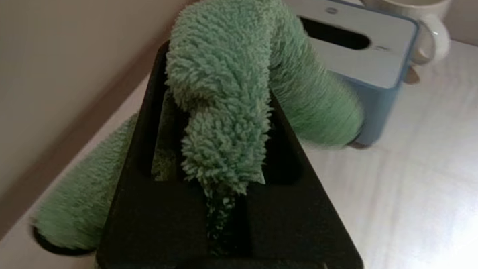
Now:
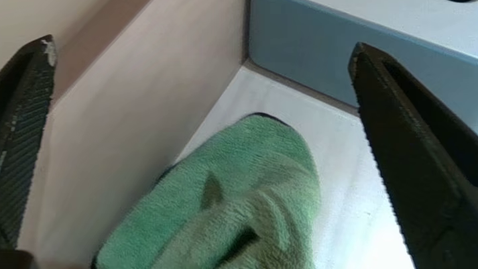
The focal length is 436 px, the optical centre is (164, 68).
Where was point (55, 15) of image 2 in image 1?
[126, 53]
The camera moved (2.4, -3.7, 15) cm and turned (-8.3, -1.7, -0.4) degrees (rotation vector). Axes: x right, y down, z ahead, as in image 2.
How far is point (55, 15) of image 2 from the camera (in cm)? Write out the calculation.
In image 1: (126, 53)
Lens distortion: small
With the camera's turn undone = (126, 53) rotated by (8.3, 1.7, 0.4) degrees = (139, -11)
Parallax in x = 139 - 55 = 84 px
Pixels from centre = 139 - 164 = -25 px
Depth = (focal length · move right - pixels from centre · move ahead) / parallax = (436 · 2.4 - (-25) · 15) / 84 = (1046.4 - (-375)) / 84 = 1421.4 / 84 = 16.9 cm
